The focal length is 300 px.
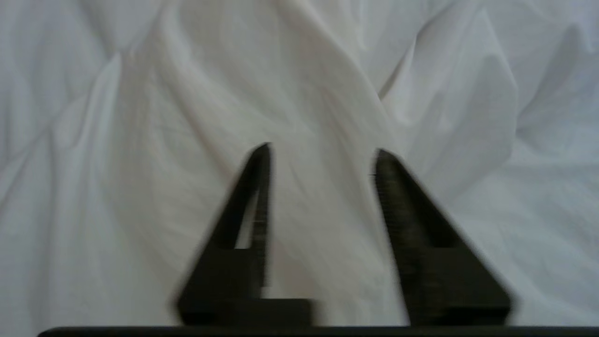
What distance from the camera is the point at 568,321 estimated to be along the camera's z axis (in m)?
0.241

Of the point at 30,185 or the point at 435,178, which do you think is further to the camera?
the point at 435,178

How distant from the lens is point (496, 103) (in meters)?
0.237

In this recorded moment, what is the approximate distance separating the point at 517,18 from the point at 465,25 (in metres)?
0.044

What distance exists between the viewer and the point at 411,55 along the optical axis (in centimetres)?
21.4

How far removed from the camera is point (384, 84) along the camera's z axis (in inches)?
8.49

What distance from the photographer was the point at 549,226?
0.876ft

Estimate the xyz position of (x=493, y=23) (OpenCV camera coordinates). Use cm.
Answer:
(14.2, -10.8, 21.9)

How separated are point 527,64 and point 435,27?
0.286ft

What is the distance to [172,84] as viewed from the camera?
0.606 feet

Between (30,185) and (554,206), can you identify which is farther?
(554,206)

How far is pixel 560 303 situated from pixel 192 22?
351 mm

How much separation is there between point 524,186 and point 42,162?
38.8 cm

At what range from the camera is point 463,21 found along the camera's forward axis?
0.707 feet

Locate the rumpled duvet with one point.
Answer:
(299, 70)

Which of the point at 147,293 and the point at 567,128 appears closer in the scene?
the point at 147,293

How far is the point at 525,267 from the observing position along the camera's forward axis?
0.261 meters

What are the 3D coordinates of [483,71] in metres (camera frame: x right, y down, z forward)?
(0.137, -0.074, 0.223)
